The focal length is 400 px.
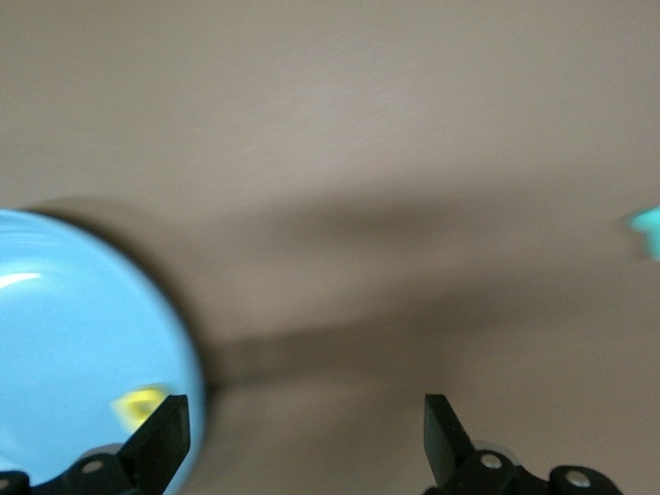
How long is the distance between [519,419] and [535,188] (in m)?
0.13

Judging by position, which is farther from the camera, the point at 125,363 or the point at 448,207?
the point at 125,363

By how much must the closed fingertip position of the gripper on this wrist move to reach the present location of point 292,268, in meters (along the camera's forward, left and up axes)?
(0.051, 0.012, 0.053)

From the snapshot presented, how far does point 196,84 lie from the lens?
0.655 feet

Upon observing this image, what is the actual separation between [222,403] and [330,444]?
2.69 inches

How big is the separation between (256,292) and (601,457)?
0.713 ft

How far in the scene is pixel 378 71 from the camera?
0.19 m

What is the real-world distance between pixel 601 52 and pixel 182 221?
0.22 metres

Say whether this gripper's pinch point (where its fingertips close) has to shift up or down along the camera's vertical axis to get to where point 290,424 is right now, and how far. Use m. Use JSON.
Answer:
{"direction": "down", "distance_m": 0.039}

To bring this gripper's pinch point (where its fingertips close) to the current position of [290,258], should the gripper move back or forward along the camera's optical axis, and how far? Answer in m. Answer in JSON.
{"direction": "forward", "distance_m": 0.050}

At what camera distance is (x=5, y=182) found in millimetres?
215

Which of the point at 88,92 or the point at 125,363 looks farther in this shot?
the point at 125,363

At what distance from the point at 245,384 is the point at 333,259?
9.0 cm

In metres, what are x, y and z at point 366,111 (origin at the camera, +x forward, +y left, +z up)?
(0.198, -0.017, 0.069)

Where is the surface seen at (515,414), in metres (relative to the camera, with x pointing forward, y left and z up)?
(0.224, -0.103, -0.092)

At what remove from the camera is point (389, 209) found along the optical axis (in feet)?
0.68

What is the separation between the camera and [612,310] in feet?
0.69

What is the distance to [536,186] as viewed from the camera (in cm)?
20.0

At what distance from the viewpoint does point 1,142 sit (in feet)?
0.69

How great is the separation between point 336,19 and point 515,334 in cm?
18.6

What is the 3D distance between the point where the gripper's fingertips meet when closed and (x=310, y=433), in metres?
0.08

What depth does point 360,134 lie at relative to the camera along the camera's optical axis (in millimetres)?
200

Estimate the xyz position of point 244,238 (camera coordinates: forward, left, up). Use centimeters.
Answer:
(21.4, 4.7, 0.7)

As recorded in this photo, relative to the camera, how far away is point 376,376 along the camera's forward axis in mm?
225
